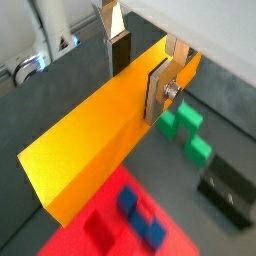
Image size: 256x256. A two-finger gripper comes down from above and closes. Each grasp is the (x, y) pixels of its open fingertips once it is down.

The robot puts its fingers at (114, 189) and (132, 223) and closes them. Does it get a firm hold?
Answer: No

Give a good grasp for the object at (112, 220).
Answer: [[117, 188], [140, 210]]

